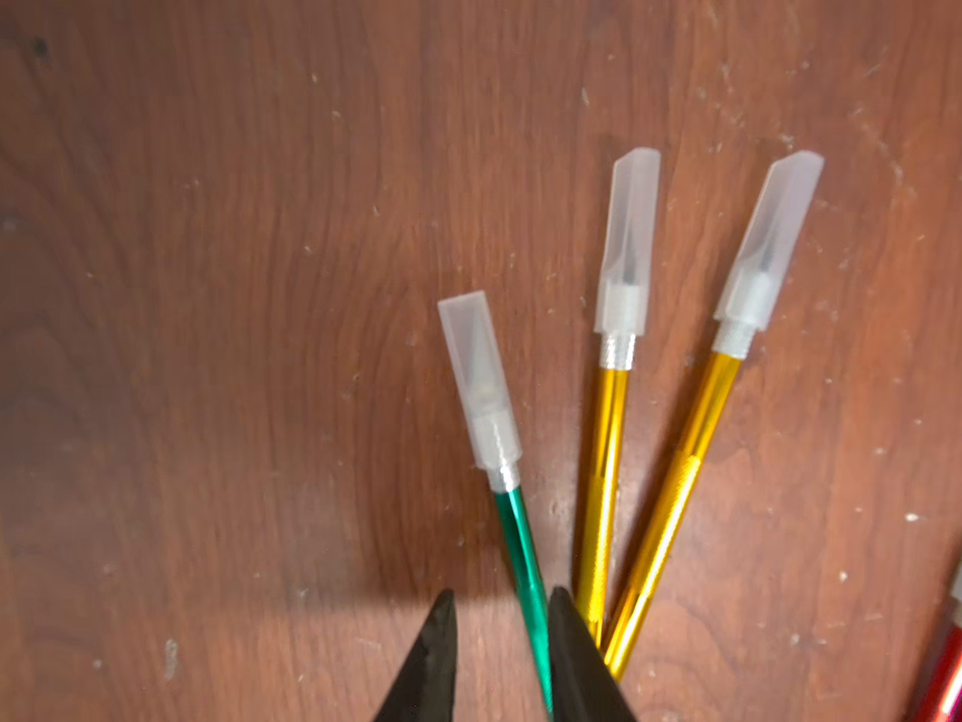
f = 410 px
Reaching the whitish protective cap located at column 475, row 368 means the fingers travel 0.8 cm to the left, 4.2 cm up and 3.1 cm forward.
The TCP must translate sideways to align with the green carving knife located at column 521, row 549, by 0.4 cm to the right.
The axial distance from the jaws to the green carving knife located at column 521, row 549 is 1.6 cm.
